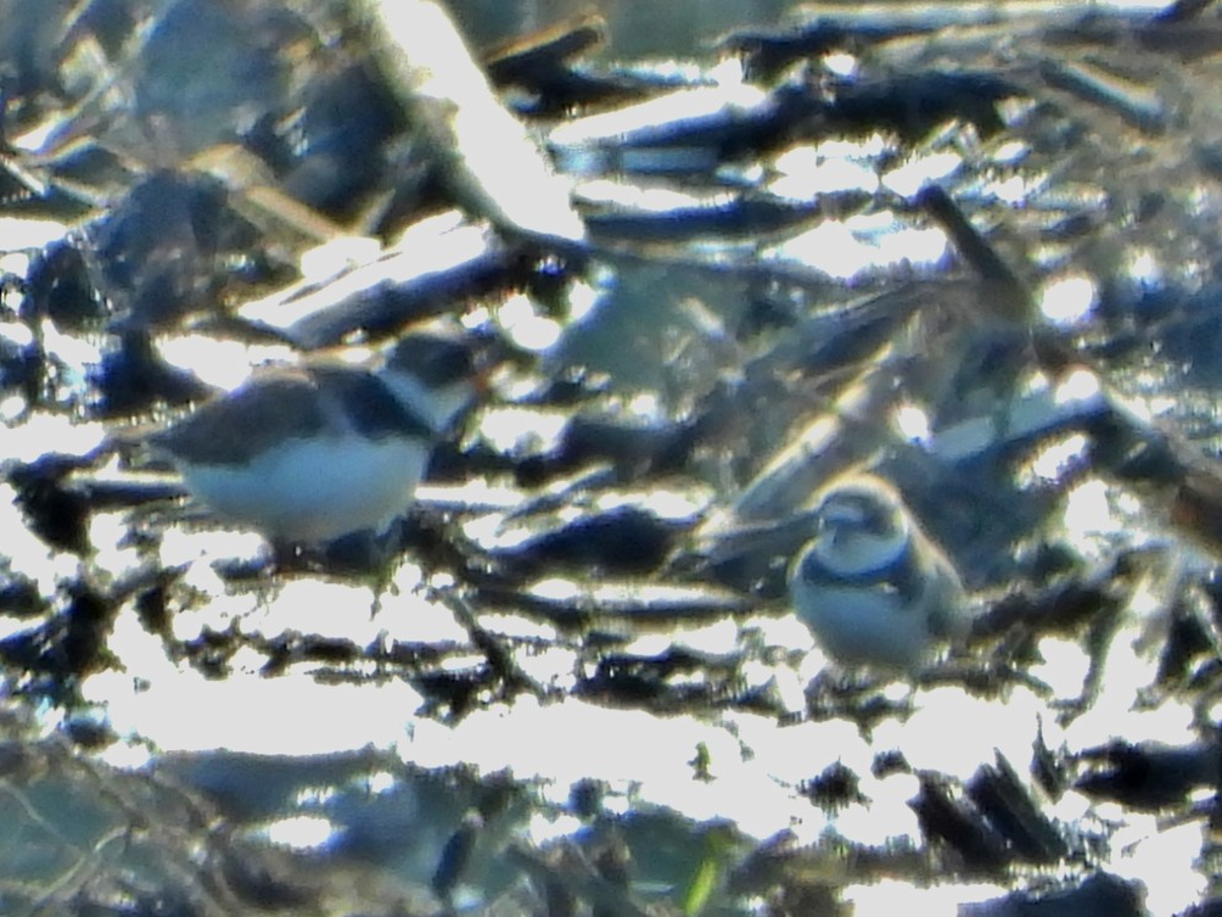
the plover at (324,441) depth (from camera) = 1.28 m
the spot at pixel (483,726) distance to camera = 1.31 m
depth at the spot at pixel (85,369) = 1.36 m
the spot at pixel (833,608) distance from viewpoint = 1.29 m
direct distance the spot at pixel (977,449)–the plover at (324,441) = 0.31 m
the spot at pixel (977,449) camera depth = 1.35 m
